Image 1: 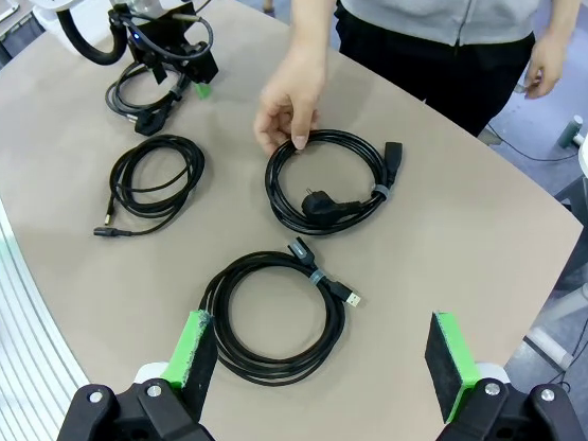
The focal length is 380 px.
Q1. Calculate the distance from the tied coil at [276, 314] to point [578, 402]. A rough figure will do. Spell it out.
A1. one hundred thirty-one centimetres

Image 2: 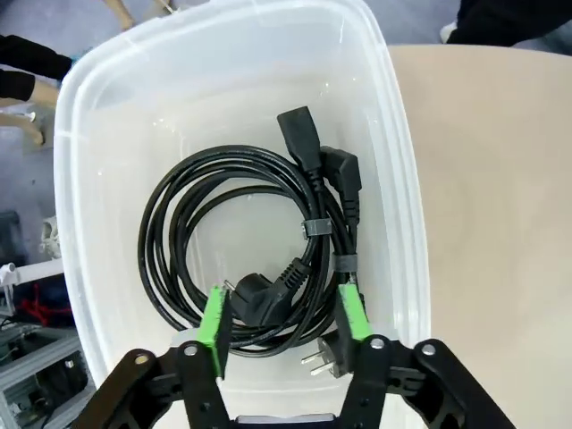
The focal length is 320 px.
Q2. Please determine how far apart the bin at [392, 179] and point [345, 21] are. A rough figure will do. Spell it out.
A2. nine centimetres

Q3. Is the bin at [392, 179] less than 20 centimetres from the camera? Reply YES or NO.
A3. YES

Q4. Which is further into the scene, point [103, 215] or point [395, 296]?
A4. point [103, 215]

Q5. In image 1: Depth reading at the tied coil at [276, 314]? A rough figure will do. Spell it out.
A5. forty-three centimetres

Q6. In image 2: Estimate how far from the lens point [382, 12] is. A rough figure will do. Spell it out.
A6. one hundred four centimetres

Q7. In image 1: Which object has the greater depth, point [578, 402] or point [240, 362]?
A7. point [578, 402]

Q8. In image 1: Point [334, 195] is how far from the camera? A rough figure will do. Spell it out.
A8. forty-eight centimetres

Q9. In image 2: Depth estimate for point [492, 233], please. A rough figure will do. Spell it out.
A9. twenty-four centimetres

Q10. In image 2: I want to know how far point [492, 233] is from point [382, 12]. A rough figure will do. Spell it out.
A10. one hundred sixteen centimetres

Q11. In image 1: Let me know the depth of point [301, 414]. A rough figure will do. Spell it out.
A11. thirty-seven centimetres

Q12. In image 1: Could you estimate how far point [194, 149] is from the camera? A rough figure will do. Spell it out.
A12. fifty-two centimetres

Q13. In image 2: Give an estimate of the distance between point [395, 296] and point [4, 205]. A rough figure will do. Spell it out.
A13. two hundred eighteen centimetres

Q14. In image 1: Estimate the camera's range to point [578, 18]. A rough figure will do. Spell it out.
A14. one hundred eighty-seven centimetres

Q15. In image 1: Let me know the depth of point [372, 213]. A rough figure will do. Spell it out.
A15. forty-five centimetres

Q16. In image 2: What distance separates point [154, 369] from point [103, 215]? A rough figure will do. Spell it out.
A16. sixteen centimetres

